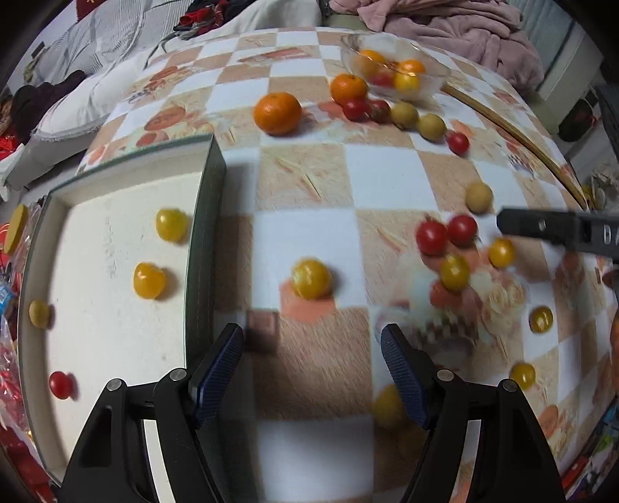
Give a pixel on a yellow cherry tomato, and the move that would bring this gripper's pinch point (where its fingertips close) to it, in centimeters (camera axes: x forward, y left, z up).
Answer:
[311, 279], offset (-1.1, 0.0, 2.7)

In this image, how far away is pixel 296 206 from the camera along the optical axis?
6.06 inches

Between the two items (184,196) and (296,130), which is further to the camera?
(296,130)

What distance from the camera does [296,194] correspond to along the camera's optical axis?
0.157 meters

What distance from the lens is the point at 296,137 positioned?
0.578ft

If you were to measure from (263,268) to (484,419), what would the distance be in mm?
136

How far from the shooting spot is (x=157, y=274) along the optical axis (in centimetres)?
11.8

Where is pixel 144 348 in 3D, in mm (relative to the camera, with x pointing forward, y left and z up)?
(116, 105, -53)

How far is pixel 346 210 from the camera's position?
0.506 feet

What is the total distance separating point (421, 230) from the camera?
0.135m

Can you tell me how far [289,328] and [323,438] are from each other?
6.9cm

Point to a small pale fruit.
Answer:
[39, 313]

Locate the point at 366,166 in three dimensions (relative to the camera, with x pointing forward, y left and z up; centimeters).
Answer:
(16.8, -4.2, 7.4)

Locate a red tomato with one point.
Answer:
(61, 385)

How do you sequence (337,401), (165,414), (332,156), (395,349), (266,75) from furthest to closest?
(266,75)
(332,156)
(337,401)
(395,349)
(165,414)

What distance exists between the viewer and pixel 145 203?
0.150 m

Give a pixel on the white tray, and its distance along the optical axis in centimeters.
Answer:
(199, 216), 11.6 centimeters

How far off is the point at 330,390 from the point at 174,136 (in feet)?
0.820

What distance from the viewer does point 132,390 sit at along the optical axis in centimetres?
6.2

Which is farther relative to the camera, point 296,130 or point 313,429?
point 296,130

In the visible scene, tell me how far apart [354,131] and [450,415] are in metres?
0.206
